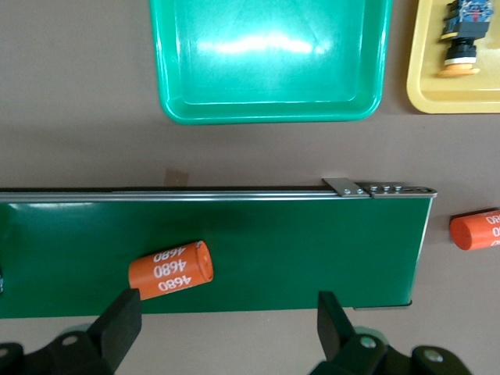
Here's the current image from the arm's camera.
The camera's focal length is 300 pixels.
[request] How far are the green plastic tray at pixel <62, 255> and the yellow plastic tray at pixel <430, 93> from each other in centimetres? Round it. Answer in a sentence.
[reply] The estimated distance from the yellow plastic tray at pixel <430, 93> to the green plastic tray at pixel <62, 255> is 47 cm.
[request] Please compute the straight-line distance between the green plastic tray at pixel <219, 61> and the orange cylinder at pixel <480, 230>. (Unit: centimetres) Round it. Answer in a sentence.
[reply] The green plastic tray at pixel <219, 61> and the orange cylinder at pixel <480, 230> are 40 cm apart.
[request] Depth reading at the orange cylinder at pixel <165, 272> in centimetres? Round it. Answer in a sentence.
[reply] The z-distance from the camera to the orange cylinder at pixel <165, 272> is 32 cm.
